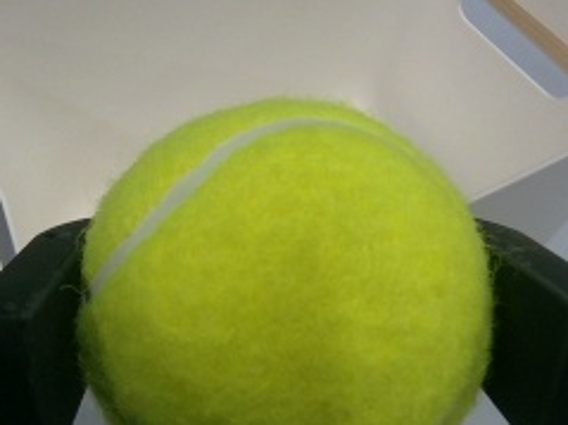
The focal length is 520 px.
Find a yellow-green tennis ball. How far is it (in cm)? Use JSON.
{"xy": [286, 302], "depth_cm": 7.0}
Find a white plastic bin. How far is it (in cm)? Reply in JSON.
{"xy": [93, 77], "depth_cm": 27.1}
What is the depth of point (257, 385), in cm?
7.0
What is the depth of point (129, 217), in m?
0.08
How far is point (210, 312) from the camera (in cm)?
7.1
